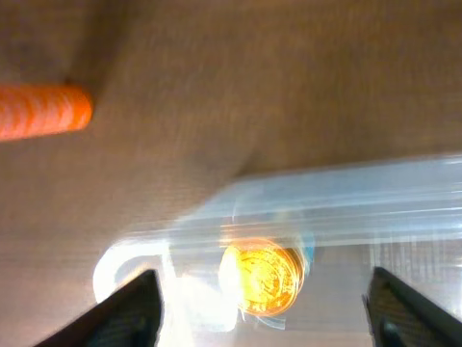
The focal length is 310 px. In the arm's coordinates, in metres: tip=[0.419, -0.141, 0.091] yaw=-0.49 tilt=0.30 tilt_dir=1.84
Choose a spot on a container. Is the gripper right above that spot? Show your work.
Container: pixel (457, 220)
Spot straight below the gripper: (300, 193)
Error right in the image ≈ 0.088 m
Error up in the image ≈ -0.008 m
Image right, in the arm's axes = (cos(yaw), sin(yaw)) = (cos(-0.49), sin(-0.49)) = (0.882, -0.471)
Image up, in the arm's axes = (-sin(yaw), cos(yaw)) = (0.471, 0.882)
Move = error right × image right + error up × image up = 0.088 × (0.882, -0.471) + (-0.008) × (0.471, 0.882) = (0.074, -0.049) m
New position = tip + move = (0.419, -0.141) + (0.074, -0.049) = (0.493, -0.190) m
Distance to move = √(0.074² + (-0.049)²) = 0.089 m
Lined up (within 0.02 m)? 0.089 ≥ 0.02, so no
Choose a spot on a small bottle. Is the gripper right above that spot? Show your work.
Small bottle: pixel (7, 112)
Spot straight below the gripper: (300, 193)
Error right in the image ≈ -0.141 m
Error up in the image ≈ 0.047 m
Image right, in the arm's axes = (cos(yaw), sin(yaw)) = (cos(-0.49), sin(-0.49)) = (0.882, -0.471)
Image up, in the arm's axes = (-sin(yaw), cos(yaw)) = (0.471, 0.882)
Move = error right × image right + error up × image up = -0.141 × (0.882, -0.471) + 0.047 × (0.471, 0.882) = (-0.102, 0.108) m
New position = tip + move = (0.419, -0.141) + (-0.102, 0.108) = (0.317, -0.033) m
Distance to move = √((-0.102)² + 0.108²) = 0.149 m
Lined up (within 0.02 m)? 0.149 ≥ 0.02, so no
